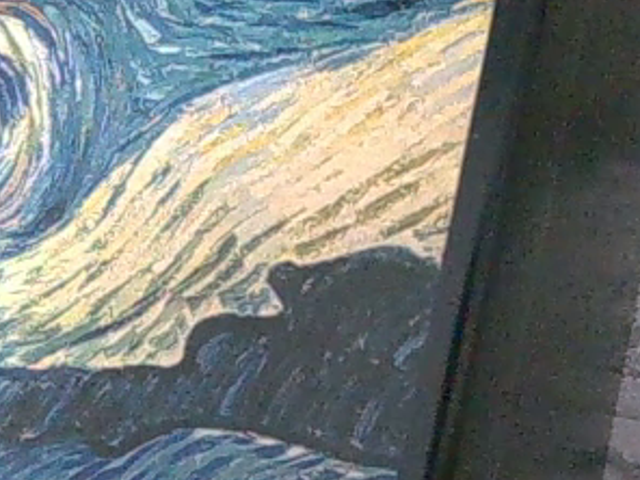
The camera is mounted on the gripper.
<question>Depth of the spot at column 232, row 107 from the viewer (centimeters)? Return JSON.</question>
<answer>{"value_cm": 9.8}</answer>
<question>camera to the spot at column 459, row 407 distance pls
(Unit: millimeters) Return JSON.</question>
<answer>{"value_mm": 81}</answer>
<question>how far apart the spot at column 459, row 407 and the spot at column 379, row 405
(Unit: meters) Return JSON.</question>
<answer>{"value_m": 0.008}</answer>
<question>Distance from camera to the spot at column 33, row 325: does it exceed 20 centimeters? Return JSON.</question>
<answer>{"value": false}</answer>
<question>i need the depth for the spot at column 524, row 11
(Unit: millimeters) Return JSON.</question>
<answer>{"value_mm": 86}</answer>
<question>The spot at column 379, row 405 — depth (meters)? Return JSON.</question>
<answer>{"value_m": 0.082}</answer>
